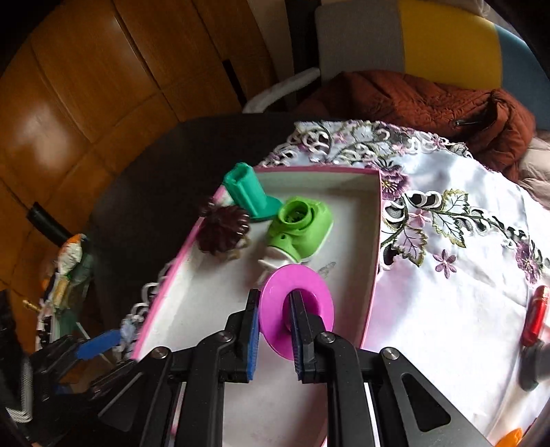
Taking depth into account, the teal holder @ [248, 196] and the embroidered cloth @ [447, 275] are 218mm apart.
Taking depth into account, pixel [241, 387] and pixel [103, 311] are 274mm apart.
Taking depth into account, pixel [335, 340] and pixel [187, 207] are 305mm apart.
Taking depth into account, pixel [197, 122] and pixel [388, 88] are 610mm apart.
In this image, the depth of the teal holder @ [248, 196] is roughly 224mm.
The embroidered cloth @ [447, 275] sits 143mm from the camera.
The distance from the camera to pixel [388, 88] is 415mm.
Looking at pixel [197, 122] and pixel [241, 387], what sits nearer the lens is pixel [241, 387].
